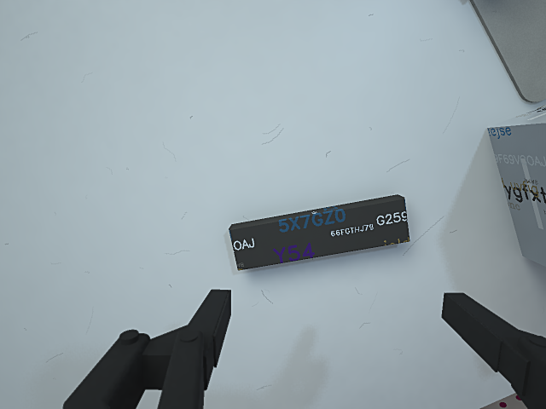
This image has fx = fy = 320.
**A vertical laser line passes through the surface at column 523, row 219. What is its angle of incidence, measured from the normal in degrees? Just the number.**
90

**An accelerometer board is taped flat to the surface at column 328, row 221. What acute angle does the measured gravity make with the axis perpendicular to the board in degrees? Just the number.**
0

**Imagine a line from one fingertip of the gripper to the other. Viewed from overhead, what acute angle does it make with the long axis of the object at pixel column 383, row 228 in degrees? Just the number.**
11

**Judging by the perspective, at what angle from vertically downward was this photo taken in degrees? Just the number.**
11

